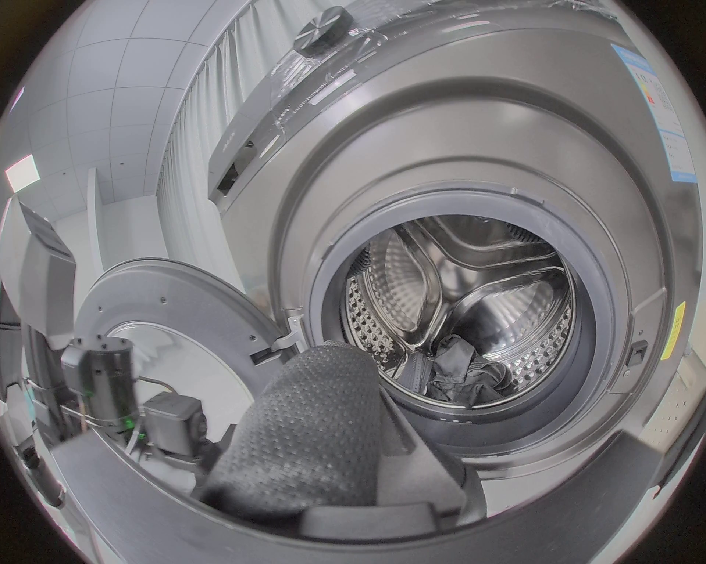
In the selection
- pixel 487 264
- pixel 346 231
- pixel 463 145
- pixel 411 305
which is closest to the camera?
pixel 463 145

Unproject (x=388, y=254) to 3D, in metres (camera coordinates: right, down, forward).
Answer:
(0.087, -0.070, 0.476)

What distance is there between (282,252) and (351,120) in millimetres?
161

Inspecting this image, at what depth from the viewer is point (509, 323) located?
371mm

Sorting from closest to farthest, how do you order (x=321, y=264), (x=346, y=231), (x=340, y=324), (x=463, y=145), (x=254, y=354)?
(x=463, y=145)
(x=346, y=231)
(x=321, y=264)
(x=254, y=354)
(x=340, y=324)

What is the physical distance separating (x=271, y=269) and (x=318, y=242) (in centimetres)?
8.9

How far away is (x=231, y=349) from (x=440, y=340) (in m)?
0.46

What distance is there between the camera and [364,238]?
15.5 cm

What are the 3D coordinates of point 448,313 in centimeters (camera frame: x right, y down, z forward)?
(22.1, 7.3, 41.7)

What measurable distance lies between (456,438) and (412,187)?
310mm

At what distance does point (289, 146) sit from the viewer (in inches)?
6.03

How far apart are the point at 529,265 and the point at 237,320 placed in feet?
1.70

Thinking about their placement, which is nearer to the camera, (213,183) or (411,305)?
(213,183)

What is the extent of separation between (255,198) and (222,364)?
8.49 inches

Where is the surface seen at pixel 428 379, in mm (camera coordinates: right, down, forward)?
(162, 209, 370)

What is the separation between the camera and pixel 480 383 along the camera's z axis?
0.24 meters

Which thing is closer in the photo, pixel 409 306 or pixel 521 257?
pixel 521 257

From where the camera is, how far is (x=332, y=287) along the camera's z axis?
0.703ft

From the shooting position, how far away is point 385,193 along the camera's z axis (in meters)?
0.14

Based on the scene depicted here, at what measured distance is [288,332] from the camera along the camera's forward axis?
10.65 inches

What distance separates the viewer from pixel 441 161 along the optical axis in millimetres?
110

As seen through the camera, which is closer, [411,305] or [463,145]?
[463,145]

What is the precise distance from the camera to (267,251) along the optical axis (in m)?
0.23
